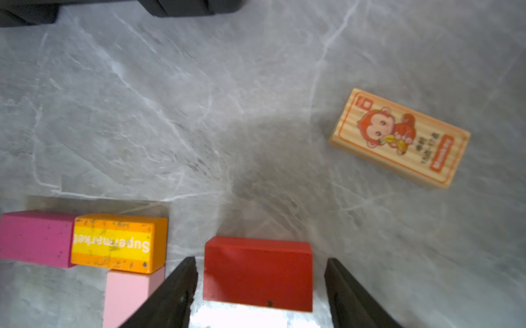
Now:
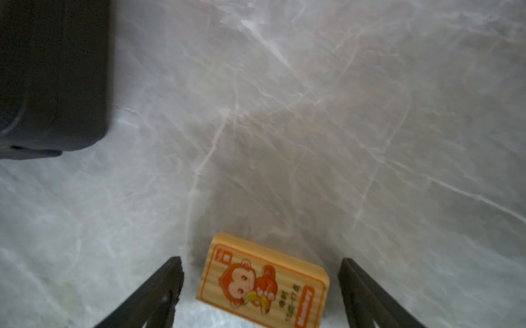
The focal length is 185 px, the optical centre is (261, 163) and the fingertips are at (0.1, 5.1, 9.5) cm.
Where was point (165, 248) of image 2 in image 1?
[290, 108]
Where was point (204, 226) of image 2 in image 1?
[329, 93]
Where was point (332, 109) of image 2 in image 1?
out of view
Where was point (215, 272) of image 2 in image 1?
[355, 115]
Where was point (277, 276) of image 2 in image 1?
[417, 124]
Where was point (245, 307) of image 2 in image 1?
[381, 147]
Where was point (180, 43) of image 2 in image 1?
out of view
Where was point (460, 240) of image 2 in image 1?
out of view
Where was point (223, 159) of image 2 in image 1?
[354, 35]
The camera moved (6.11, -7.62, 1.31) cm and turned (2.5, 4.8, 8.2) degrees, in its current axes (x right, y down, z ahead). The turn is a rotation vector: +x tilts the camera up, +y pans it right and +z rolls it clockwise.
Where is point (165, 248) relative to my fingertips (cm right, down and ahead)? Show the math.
Match in image 1: (290, 108)
Lens distortion: small
With the camera's turn undone = (290, 108) rotated by (-2.5, -4.8, -8.2) degrees = (267, 115)
Shift in y = 115 - 248 = -133 px
Pixels from centre = 115 - 163 = -48 px
Depth = (focal length * move down - pixels from centre * move ahead) / shift = (185 * (-7.62) - (-48) * 1.31) / (-133) = (-1409.7 - (-62.88)) / (-133) = -1346.82 / (-133) = 10.1 cm
Right of the camera ~ -5.2 cm
Down from the camera ~ 4.4 cm
From the fingertips = (right, down, depth) - fingertips = (-5.2, 4.4, 10.1) - (0.1, 5.1, 9.5) = (-5.3, -0.7, 0.6) cm
Between the fingers? no
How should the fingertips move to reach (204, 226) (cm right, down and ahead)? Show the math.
Match in image 1: (329, 93)
Lens distortion: small
With the camera's turn undone = (329, 93) rotated by (-2.5, -4.8, -8.2) degrees = (301, 96)
Shift in y = 96 - 226 = -130 px
Pixels from centre = 96 - 163 = -67 px
Depth = (focal length * move down - pixels from centre * move ahead) / shift = (185 * (-7.62) - (-67) * 1.31) / (-130) = (-1409.7 - (-87.77)) / (-130) = -1321.93 / (-130) = 10.2 cm
Right of the camera ~ -3.1 cm
Down from the camera ~ 3.3 cm
From the fingertips = (right, down, depth) - fingertips = (-3.1, 3.3, 10.2) - (0.1, 5.1, 9.5) = (-3.2, -1.8, 0.7) cm
Between the fingers? maybe
